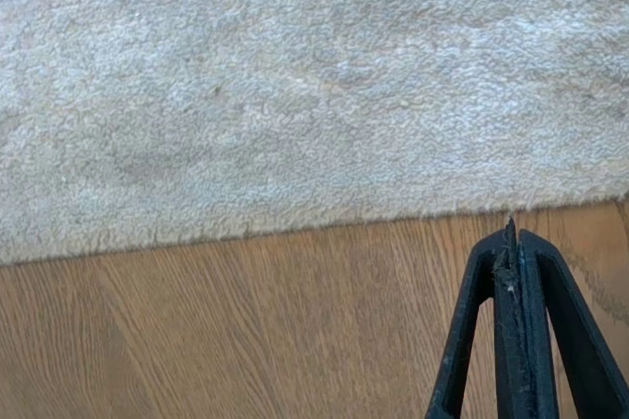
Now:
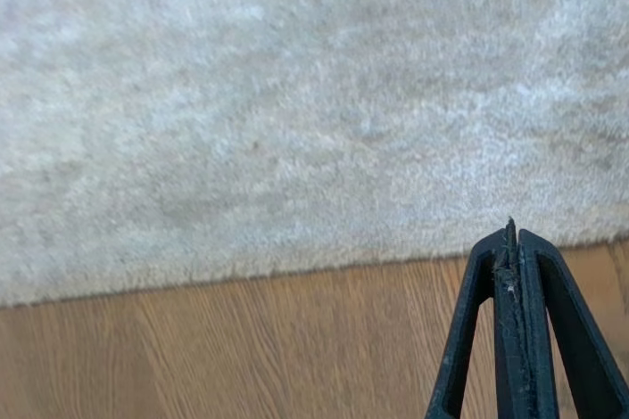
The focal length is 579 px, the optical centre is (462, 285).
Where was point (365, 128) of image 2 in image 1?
[342, 70]
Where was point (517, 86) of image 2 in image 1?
[517, 19]
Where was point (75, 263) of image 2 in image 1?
[25, 224]
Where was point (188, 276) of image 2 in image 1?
[153, 238]
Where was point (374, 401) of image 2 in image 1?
[362, 367]
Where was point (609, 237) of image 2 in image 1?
[619, 195]
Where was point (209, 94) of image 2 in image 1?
[158, 30]
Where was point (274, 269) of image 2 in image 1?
[247, 230]
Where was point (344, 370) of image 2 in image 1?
[330, 336]
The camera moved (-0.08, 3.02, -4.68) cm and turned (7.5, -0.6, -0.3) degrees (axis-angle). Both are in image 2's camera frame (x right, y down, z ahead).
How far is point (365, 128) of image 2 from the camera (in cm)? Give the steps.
Match in image 1: (342, 70)
Lens distortion: small
With the camera's turn undone = (342, 70) rotated by (-7.5, 0.6, 0.3) degrees = (354, 152)
Parallax in y = 152 - 128 = 24 px
Pixels from centre = 152 - 285 = -133 px
Depth = (focal length * move down - pixels from centre * move ahead) / parallax = (579 * 3.02 - (-133) * (-4.68)) / 24 = (1748.58 - 622.44) / 24 = 1126.14 / 24 = 46.9 cm
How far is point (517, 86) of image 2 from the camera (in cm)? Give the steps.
Match in image 1: (517, 19)
Lens distortion: small
With the camera's turn undone = (517, 19) rotated by (-7.5, 0.6, 0.3) degrees = (521, 106)
Parallax in y = 106 - 86 = 20 px
Pixels from centre = 106 - 285 = -179 px
Depth = (focal length * move down - pixels from centre * move ahead) / parallax = (579 * 3.02 - (-179) * (-4.68)) / 20 = (1748.58 - 837.72) / 20 = 910.86 / 20 = 45.5 cm
